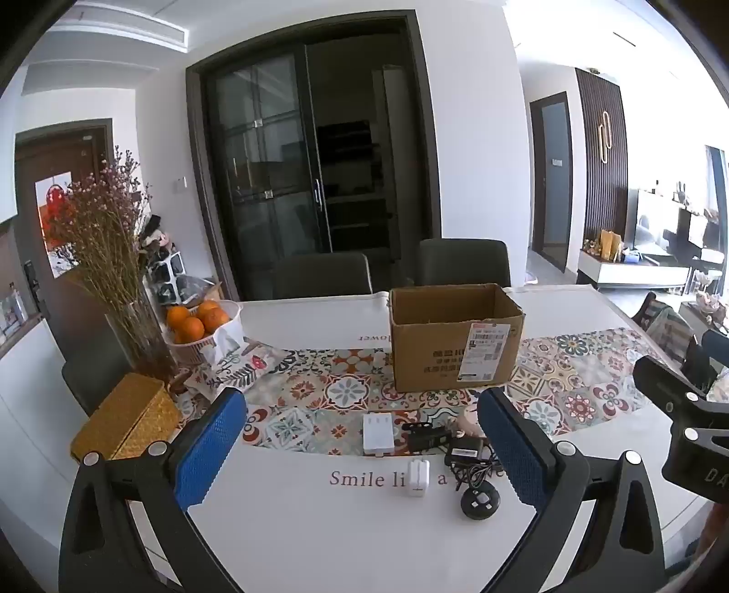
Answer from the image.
Report the depth value at point (520, 205). (in cm) 146.5
What is the depth value of point (560, 207) (cm)? 288.7
Find the difference in distance from the camera, point (399, 300) versus point (203, 443). (in cm) 51.1
I'm trying to figure out how much farther back point (492, 194) is than point (516, 438). Any idea (cm)? 138.4
Would point (373, 392) be more than 30 centimetres from the camera in this shot? Return a boolean. True
Between point (373, 392) and point (399, 300), how far is it (cm)? 19.6
how far apart point (516, 438) and point (560, 207)
(in cm) 410.3
